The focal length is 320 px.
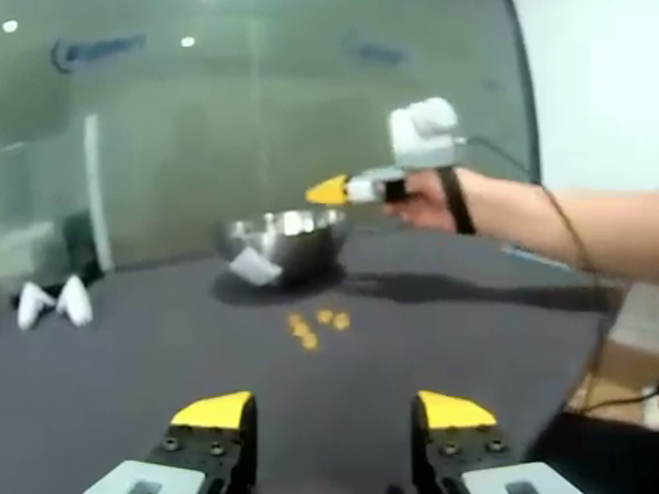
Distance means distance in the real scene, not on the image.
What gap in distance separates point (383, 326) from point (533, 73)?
189.9cm

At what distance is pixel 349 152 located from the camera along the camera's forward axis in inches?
34.71

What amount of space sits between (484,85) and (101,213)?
4.828 feet

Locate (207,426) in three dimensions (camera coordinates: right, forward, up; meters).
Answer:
(-0.039, 0.085, -0.057)

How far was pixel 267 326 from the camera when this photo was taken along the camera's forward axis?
0.340 m

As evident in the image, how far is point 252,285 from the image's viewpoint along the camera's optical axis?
473mm

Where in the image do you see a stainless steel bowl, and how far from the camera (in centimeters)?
(284, 240), 38.0 centimeters

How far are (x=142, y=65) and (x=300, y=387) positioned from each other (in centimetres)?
75.5

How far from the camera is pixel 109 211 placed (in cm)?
60.7

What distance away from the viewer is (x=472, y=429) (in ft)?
0.249

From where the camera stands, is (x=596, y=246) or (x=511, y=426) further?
(x=596, y=246)

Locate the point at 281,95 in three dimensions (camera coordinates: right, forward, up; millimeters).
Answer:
(-126, 755, 390)

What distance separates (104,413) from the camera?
0.185 metres

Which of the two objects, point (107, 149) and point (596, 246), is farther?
point (107, 149)

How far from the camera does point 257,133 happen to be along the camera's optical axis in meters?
0.745

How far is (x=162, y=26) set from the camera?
0.561 meters

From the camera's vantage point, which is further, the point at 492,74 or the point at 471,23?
the point at 492,74

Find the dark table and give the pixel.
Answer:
(70,390)

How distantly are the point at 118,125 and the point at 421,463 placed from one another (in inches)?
31.09
